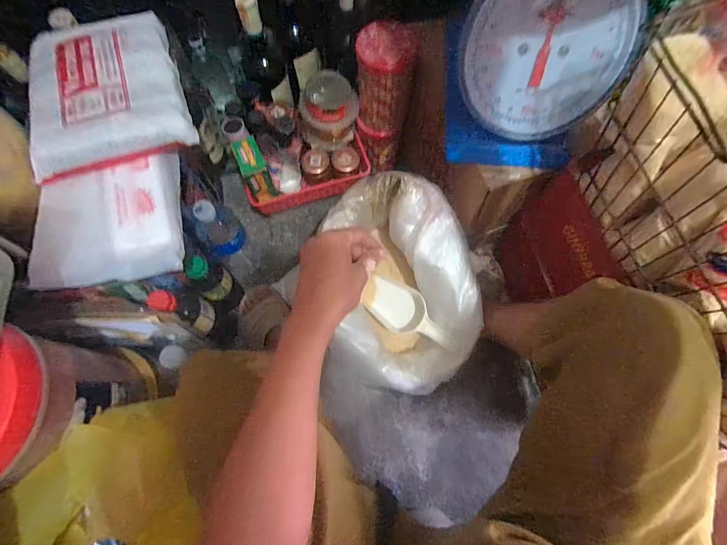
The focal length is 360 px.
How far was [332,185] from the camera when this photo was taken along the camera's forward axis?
78.5 cm

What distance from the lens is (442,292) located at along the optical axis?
25.04 inches

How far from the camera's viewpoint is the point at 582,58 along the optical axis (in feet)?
1.494

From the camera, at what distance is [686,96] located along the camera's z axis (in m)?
0.300

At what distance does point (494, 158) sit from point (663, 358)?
1.110 feet

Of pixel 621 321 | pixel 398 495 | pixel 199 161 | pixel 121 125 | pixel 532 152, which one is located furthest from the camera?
pixel 199 161

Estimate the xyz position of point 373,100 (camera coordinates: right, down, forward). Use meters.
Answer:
(0.020, -0.326, 0.683)

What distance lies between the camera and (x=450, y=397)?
0.768 meters

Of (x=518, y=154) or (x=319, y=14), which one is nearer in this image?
(x=518, y=154)

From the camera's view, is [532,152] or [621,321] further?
[532,152]

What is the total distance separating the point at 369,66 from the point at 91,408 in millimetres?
619

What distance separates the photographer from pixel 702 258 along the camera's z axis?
35.6 centimetres

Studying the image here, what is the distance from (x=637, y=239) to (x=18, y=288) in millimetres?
737

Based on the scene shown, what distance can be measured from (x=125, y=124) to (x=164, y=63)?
0.349 ft

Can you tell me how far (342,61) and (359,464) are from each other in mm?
878

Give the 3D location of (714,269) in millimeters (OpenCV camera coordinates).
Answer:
(337, -2, 345)

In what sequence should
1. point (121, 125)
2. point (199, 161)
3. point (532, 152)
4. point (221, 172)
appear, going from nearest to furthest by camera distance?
point (121, 125) → point (532, 152) → point (199, 161) → point (221, 172)

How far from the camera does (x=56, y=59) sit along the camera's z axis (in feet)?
1.606

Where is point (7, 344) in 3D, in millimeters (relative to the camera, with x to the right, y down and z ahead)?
(-320, 65, 322)

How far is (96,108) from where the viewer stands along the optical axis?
469 mm

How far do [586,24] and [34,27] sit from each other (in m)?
0.853

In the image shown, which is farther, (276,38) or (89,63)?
(276,38)

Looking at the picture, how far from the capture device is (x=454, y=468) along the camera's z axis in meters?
0.732
